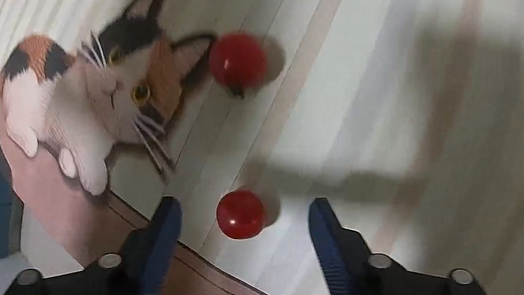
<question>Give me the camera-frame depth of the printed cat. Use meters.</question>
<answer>0.207</answer>
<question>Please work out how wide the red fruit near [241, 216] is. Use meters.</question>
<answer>0.027</answer>
